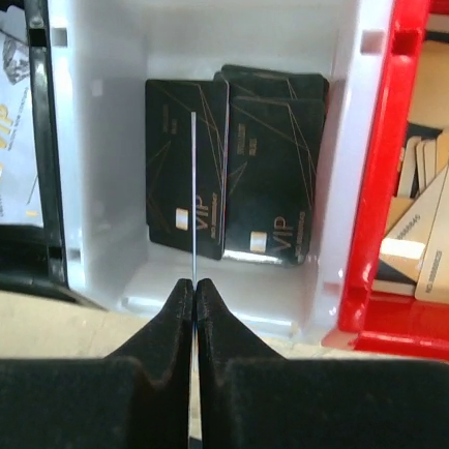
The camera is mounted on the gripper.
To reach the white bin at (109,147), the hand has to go left.
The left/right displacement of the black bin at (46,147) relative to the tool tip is 6.2 centimetres left.
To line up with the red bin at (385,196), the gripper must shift right.
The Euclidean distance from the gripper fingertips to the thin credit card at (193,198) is 7.8 centimetres.
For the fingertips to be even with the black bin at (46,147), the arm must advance 5.6 centimetres.
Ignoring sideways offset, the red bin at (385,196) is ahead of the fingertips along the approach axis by 2.1 centimetres.
